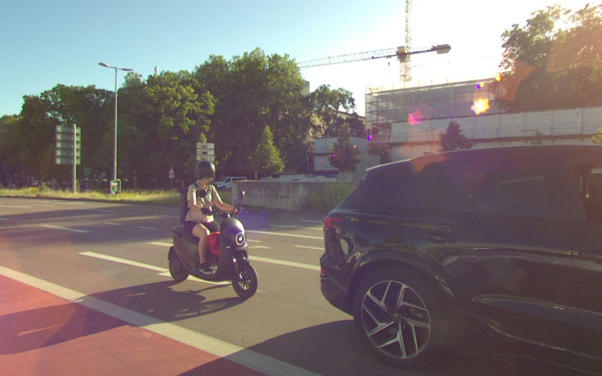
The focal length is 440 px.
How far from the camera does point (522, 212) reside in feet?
9.56

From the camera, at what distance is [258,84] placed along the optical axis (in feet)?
259

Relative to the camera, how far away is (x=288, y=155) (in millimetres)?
77987

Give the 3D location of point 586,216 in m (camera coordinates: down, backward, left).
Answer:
(0.17, -2.78, -1.76)

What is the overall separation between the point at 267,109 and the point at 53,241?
70288 mm

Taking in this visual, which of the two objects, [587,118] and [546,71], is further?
[546,71]

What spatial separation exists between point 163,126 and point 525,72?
46.8 m

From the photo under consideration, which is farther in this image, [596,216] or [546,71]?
[546,71]

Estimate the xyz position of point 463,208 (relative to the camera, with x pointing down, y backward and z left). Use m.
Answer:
(0.14, -3.16, -1.15)

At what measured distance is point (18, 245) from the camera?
9889mm

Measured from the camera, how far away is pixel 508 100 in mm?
59794

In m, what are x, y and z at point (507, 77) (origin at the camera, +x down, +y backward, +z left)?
(-14.59, -59.95, -27.93)

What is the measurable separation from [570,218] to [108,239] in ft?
33.5

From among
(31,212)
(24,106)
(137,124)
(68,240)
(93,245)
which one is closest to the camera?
(93,245)

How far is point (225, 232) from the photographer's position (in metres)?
5.88

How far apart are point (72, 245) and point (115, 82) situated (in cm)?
2149

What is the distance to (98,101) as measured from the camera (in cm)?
7573

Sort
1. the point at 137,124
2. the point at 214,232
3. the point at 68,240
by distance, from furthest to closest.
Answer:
the point at 137,124 → the point at 68,240 → the point at 214,232

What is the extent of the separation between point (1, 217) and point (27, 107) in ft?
239

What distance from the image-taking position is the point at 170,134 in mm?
63306

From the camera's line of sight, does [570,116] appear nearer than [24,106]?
Yes

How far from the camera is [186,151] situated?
62.4 meters

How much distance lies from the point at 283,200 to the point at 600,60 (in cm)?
5004
